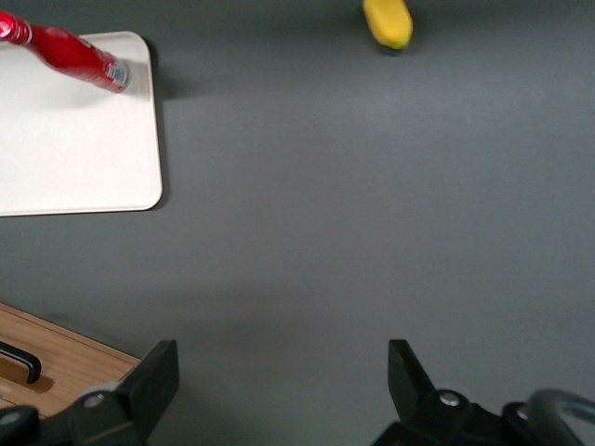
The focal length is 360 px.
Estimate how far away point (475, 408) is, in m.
0.099
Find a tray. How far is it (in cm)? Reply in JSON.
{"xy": [79, 148], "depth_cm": 56.5}
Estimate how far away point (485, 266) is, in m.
0.538
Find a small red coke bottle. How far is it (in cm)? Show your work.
Location: (67, 53)
Opposite edges: (53, 68), (71, 33)
Span in pixels = √((71 − 53)² + (68 − 33)²) = 39 px
True span ≈ 4.8 cm
Distance = focal length × true span / span in pixels = 360 × 4.8 / 39 = 44.3 cm
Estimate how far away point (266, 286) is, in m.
0.568
